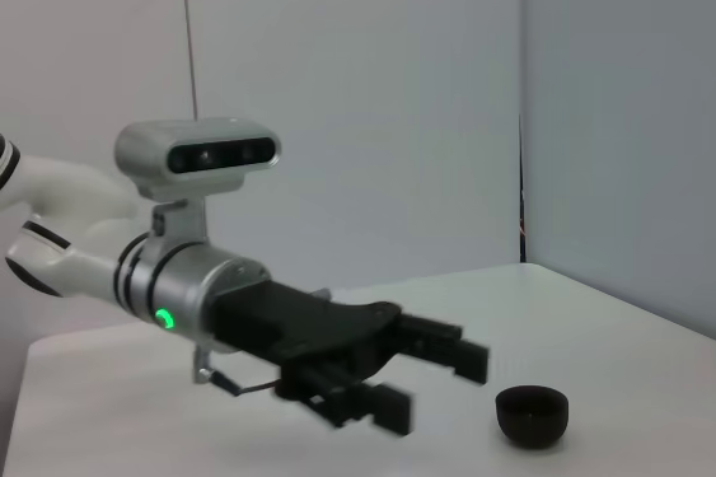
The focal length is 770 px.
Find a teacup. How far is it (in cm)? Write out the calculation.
Location: (533, 416)
Edge pixels: (497, 417), (567, 417)
Span in the image = 567 - 497 = 70 px
Actual span ≈ 4.7 cm
Distance = focal length · actual span / span in the image = 770 · 4.7 / 70 = 51.7 cm
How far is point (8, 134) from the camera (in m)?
0.75
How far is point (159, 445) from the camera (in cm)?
55.0
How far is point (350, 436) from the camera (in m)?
0.56
